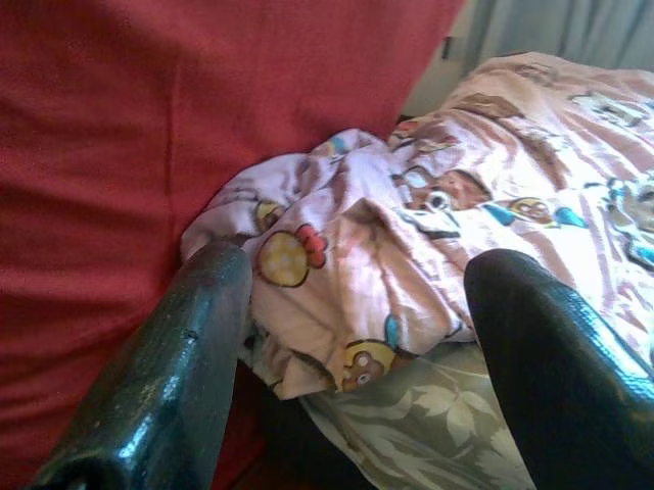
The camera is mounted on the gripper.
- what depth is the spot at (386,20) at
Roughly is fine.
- 582 millimetres
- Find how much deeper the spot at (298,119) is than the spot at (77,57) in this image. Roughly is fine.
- 318 millimetres
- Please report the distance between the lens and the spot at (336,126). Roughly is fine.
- 699 millimetres
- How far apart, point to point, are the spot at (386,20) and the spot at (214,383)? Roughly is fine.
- 626 millimetres
